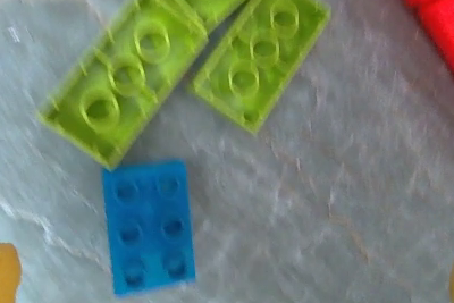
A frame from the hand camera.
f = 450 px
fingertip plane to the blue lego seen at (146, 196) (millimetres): 68
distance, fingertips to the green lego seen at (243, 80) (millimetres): 100
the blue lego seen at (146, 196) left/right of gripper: left
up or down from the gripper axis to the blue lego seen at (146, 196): down
